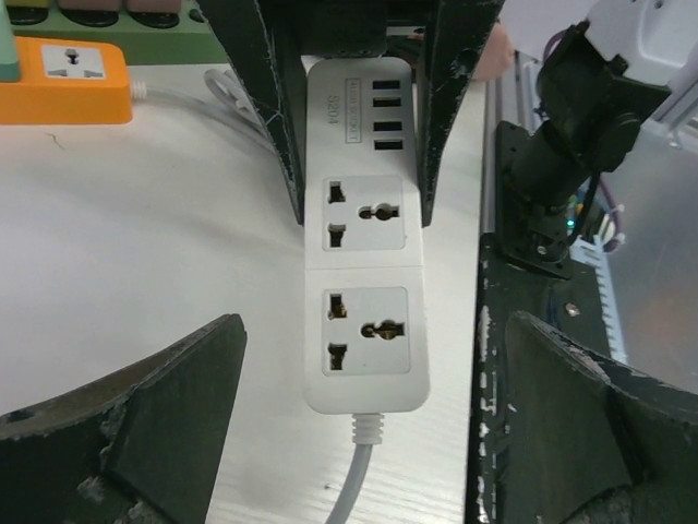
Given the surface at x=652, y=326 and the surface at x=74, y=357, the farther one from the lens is the surface at x=652, y=326.
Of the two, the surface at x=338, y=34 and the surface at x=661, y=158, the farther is the surface at x=661, y=158.
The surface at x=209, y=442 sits 120mm from the camera.
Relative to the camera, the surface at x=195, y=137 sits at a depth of 358mm.
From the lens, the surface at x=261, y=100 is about 173mm away.
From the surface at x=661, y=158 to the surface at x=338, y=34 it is 577mm.
